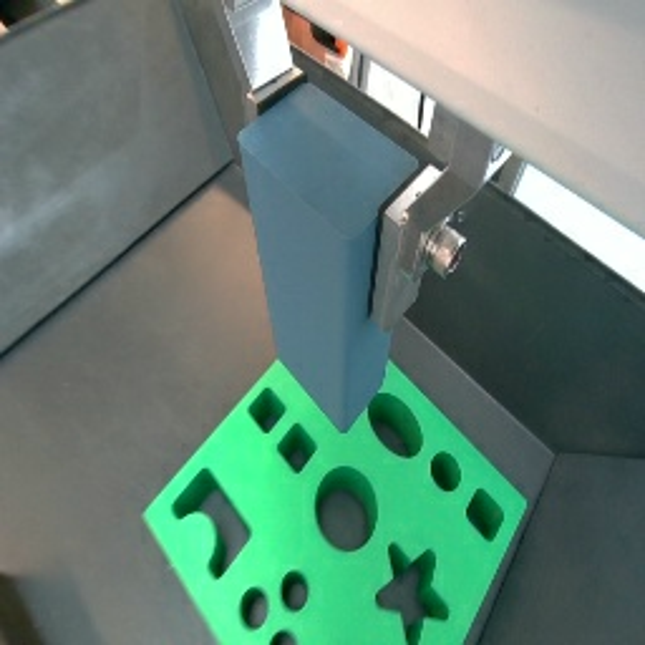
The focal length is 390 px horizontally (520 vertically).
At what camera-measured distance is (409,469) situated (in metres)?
0.342

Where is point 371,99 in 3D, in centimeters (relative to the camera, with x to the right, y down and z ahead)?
(5.9, -17.4, 40.8)

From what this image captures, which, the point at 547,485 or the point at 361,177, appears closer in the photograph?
the point at 361,177

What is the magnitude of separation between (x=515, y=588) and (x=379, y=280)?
1.055 ft

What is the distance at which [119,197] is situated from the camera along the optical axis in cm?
48.9

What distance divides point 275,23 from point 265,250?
0.058m

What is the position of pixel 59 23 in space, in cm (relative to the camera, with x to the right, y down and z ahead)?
(-30.0, -26.3, 45.7)

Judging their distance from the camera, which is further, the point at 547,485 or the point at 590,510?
the point at 547,485

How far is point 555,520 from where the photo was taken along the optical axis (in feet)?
1.171

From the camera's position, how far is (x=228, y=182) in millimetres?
554

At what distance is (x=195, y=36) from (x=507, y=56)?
0.565 m

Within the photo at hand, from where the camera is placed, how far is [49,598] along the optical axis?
33.8 centimetres

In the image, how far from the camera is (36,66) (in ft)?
1.462

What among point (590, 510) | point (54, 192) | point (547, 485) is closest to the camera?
point (590, 510)

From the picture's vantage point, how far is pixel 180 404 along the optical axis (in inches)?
16.34

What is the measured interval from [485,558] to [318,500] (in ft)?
0.462

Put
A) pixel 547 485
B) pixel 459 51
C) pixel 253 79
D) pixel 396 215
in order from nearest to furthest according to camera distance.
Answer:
pixel 459 51 → pixel 396 215 → pixel 253 79 → pixel 547 485

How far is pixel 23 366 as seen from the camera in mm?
428

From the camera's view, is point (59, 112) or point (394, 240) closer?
point (394, 240)

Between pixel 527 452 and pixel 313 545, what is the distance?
0.240m

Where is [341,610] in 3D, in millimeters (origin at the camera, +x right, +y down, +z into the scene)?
(20, 164, 295)

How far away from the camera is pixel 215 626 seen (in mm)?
289

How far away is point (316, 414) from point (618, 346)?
0.264m
